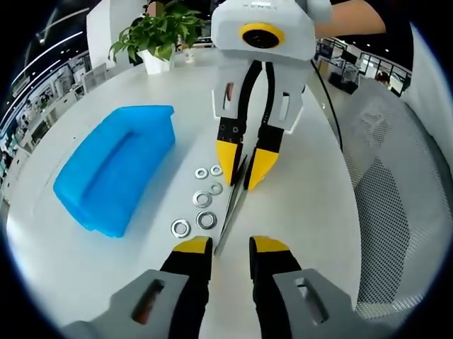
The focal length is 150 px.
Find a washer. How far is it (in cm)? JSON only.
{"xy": [205, 213], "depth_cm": 13.8}
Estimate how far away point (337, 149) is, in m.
0.211
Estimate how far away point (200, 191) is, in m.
0.154
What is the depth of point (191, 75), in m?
0.421
